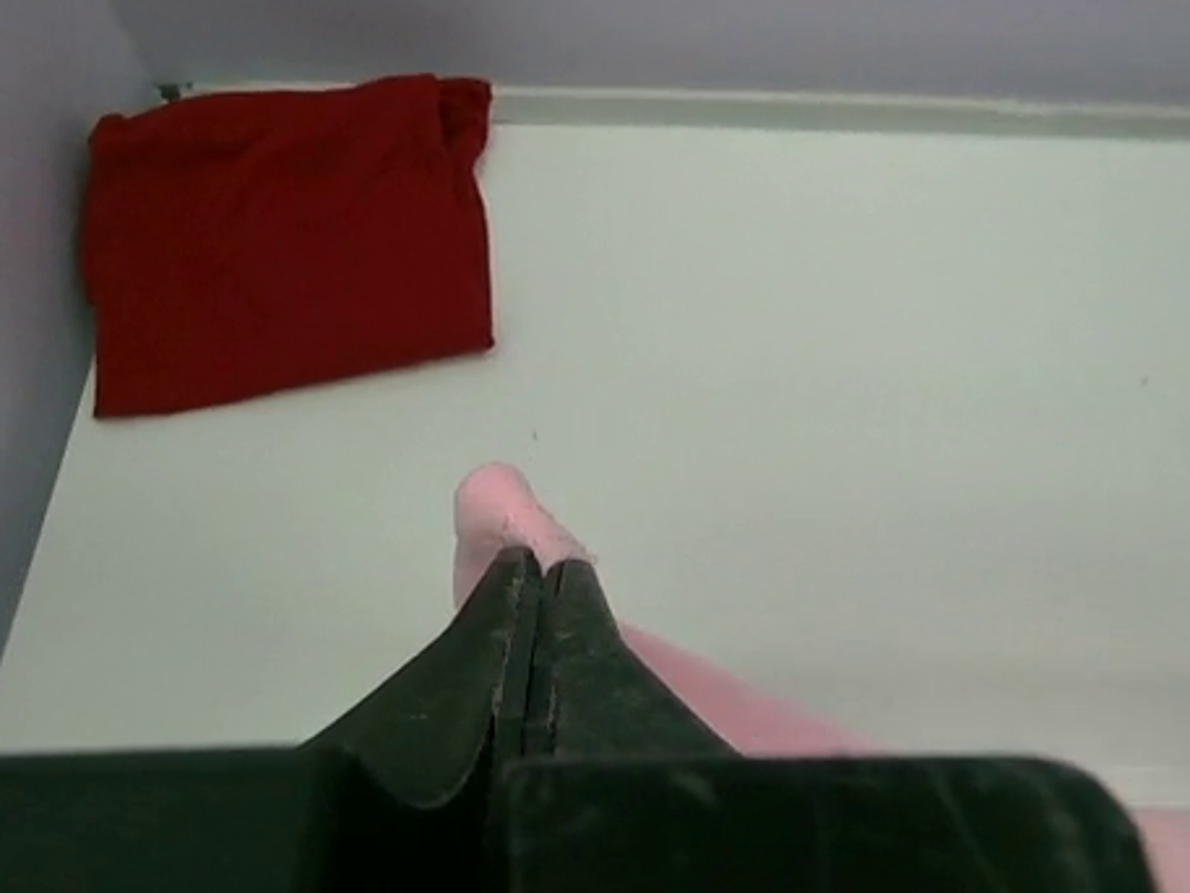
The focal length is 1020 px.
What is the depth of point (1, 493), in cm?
59.1
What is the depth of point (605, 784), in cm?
3.4
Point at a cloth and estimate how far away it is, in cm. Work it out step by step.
Location: (282, 240)
Endpoints: (84, 263), (486, 226)
Size in pixels = √((486 - 84)² + (263 - 226)²) = 404 px
Actual size ≈ 25.0 cm
Distance = focal length · actual size / size in pixels = 1020 · 25.0 / 404 = 63.1 cm
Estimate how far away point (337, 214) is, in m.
0.641
